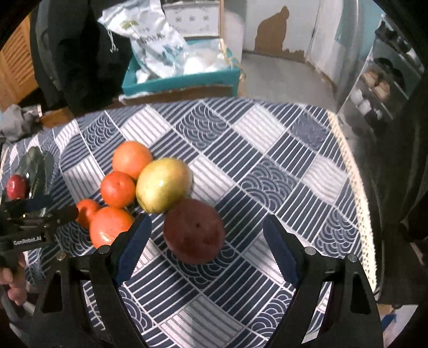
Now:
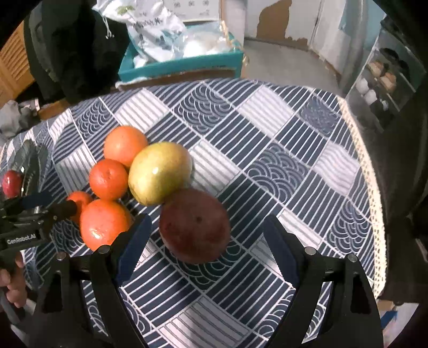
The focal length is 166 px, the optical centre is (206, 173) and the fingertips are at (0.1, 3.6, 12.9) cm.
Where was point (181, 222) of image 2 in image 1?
[182, 227]
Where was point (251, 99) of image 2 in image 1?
[246, 117]
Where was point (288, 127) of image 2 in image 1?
[279, 142]
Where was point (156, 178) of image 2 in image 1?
[161, 190]
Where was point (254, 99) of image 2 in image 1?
[248, 117]
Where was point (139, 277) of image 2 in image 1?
[143, 277]
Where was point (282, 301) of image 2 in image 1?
[273, 300]
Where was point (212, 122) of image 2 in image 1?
[209, 139]
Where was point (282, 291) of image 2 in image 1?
[273, 291]
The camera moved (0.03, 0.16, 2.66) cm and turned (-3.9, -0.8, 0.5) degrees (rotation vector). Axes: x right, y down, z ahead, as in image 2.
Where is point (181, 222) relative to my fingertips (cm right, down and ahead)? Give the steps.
Same point in image 1: (182, 227)
Lens distortion: small
Without the rotation = (182, 227) rotated by (3.9, 0.8, -0.5) degrees = (185, 215)
Disparity in y = 215 - 222 = -7 px, too small to triangulate
Estimated depth: about 13.2 cm
Right of the camera: about -2.1 cm
Down from the camera: about 4.1 cm
From the fingertips = (right, down, depth) - fingertips = (-2.1, 4.1, 13.2) - (0.1, 3.6, 12.9) = (-2.2, 0.5, 0.3) cm
Would the fingertips close on that exact spot? maybe
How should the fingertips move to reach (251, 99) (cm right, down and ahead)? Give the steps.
Same point in image 1: (246, 117)
Lens distortion: too large to triangulate
Estimated depth: about 24.0 cm
Right of the camera: about 7.2 cm
Down from the camera: about -11.9 cm
From the fingertips = (right, down, depth) - fingertips = (7.2, -11.9, 24.0) - (0.1, 3.6, 12.9) = (7.1, -15.5, 11.1) cm
Would the fingertips close on that exact spot? no
